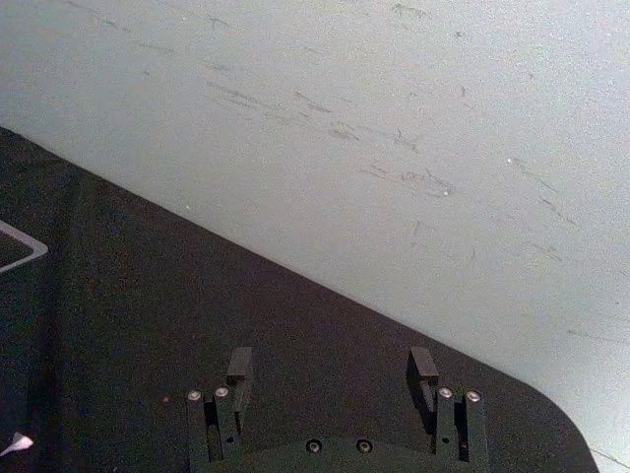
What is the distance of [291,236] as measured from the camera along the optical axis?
0.446 metres

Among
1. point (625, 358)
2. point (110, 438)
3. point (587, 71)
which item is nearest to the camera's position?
point (110, 438)

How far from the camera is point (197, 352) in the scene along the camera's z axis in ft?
1.003

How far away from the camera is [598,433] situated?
1.395 feet

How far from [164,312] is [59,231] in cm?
14.2

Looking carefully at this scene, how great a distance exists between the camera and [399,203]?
1.303 ft

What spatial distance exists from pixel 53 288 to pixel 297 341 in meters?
0.207

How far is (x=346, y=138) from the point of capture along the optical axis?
1.276 feet

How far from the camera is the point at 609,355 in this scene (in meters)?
0.391

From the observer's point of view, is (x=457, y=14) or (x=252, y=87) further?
(x=252, y=87)

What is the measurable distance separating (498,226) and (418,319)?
0.446ft

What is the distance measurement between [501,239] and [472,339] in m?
0.121

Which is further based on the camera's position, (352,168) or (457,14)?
(352,168)

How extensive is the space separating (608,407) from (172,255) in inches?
19.22

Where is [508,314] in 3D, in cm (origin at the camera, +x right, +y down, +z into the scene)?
(20.6, 8.2, 40.6)

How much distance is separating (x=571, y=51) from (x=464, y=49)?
0.270ft

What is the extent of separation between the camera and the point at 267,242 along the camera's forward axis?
45.9cm

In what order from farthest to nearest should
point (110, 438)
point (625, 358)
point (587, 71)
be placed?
point (625, 358) > point (587, 71) > point (110, 438)

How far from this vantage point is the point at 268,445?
0.258 metres

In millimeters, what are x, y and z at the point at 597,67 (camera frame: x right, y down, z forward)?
(229, -137, 310)

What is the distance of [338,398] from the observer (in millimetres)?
316

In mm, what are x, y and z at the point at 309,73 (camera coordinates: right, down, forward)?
(-3, -159, 377)
